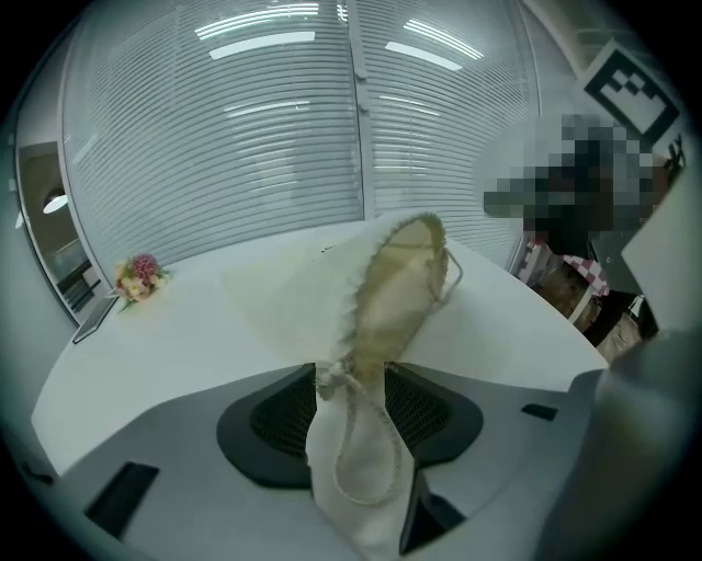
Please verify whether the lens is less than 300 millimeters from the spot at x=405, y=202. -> No
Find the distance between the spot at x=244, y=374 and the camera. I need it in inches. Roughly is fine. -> About 5 inches
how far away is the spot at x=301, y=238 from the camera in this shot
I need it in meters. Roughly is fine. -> About 0.40 meters
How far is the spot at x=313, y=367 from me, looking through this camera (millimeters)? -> About 86 millimeters
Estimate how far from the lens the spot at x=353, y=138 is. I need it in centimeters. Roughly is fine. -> About 38 centimeters
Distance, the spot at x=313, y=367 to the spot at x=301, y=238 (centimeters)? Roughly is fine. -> About 37 centimeters
